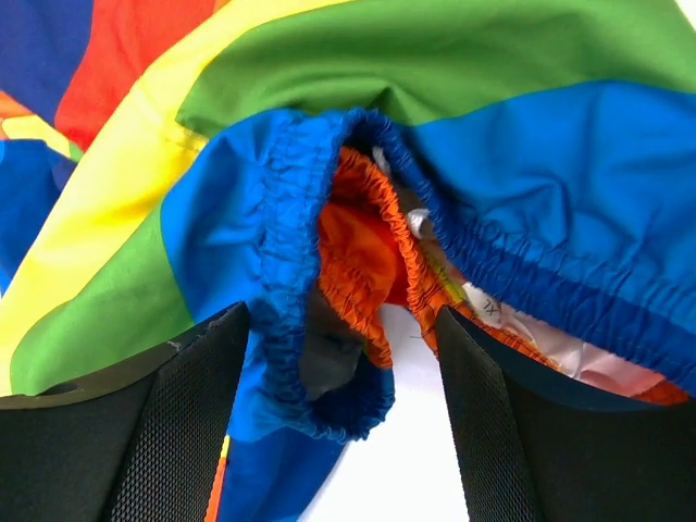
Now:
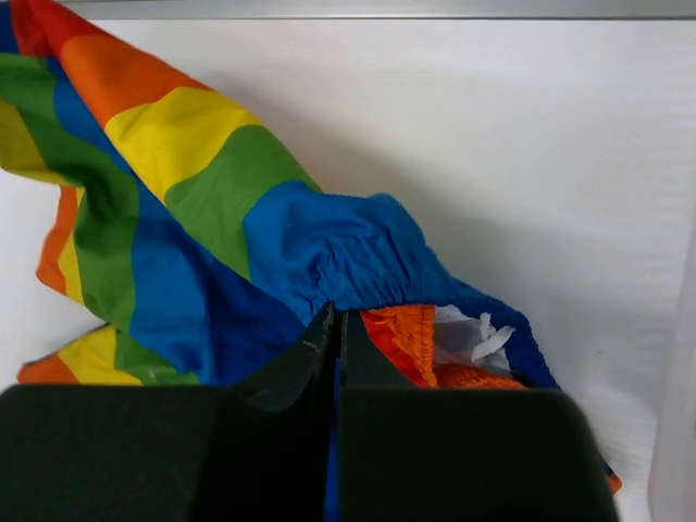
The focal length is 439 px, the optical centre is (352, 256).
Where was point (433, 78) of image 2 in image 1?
out of view
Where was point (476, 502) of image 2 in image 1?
on the gripper
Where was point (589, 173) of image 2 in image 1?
out of view
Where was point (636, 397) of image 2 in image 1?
out of view
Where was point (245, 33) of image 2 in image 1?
out of view
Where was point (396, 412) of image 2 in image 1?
on the gripper
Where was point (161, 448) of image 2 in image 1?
on the gripper
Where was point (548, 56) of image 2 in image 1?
out of view
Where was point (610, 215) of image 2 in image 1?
out of view
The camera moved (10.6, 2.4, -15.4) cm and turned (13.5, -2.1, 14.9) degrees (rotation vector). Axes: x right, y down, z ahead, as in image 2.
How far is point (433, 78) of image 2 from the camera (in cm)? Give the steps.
In image 1: out of view, so can't triangulate
Depth ≈ 34.7 cm
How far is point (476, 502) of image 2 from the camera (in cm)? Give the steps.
In image 1: it moves with the camera, so can't triangulate
Depth ≈ 3.2 cm
